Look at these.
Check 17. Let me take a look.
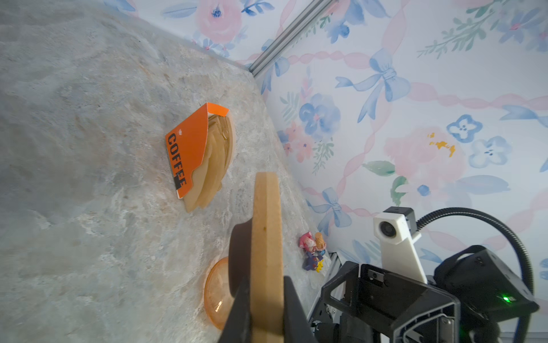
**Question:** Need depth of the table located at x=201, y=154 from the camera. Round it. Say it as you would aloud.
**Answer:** thirty centimetres

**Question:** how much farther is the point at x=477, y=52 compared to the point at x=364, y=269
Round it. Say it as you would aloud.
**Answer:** eighteen centimetres

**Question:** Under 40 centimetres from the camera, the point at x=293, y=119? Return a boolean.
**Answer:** false

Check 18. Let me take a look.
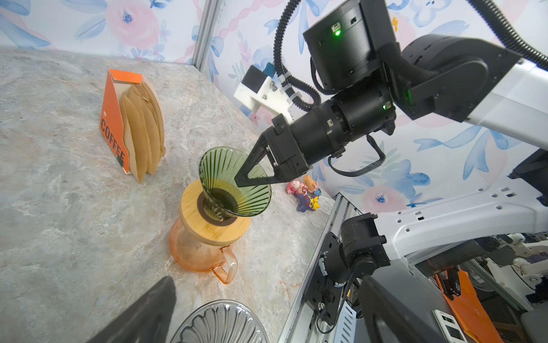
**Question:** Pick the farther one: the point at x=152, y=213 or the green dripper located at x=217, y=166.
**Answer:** the point at x=152, y=213

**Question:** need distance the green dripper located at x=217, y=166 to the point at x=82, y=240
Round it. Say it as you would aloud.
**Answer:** twenty centimetres

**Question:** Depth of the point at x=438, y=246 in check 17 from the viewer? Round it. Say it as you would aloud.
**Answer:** fifty-six centimetres

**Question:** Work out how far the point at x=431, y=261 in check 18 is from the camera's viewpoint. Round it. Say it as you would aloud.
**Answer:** sixty centimetres

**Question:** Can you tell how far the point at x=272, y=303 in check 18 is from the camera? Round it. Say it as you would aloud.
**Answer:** thirty-three centimetres

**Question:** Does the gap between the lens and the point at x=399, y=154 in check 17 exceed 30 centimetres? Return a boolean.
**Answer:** true

